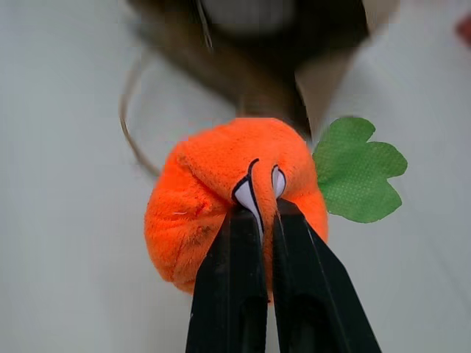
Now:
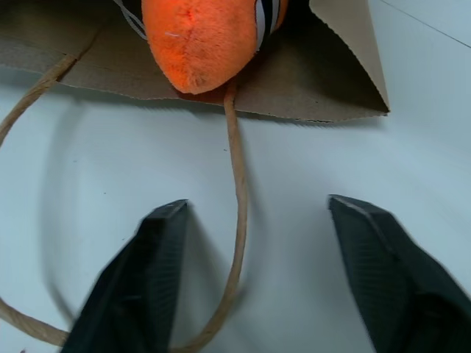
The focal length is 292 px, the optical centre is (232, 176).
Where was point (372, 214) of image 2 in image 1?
on the gripper
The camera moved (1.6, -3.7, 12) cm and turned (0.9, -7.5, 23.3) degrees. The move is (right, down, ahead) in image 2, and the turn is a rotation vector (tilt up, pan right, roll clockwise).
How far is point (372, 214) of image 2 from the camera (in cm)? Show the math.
Same point in image 1: it moves with the camera, so can't triangulate
Depth: about 7.7 cm
